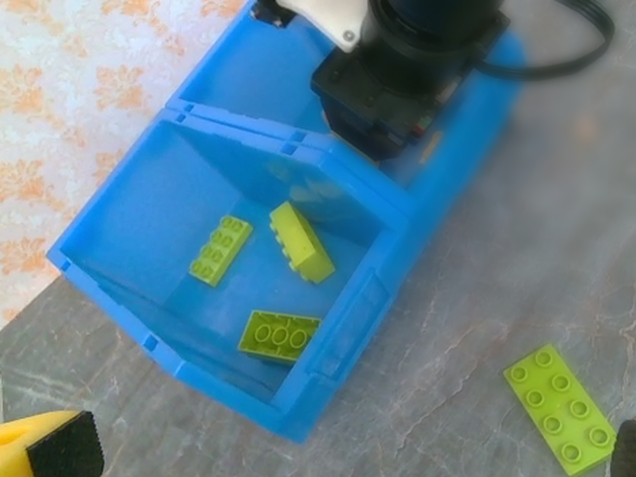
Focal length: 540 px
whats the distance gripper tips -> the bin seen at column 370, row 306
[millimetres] Distance is 244 mm.
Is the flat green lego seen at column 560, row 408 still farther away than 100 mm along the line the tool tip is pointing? Yes.
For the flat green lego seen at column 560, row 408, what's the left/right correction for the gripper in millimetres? From here, 108 mm right.
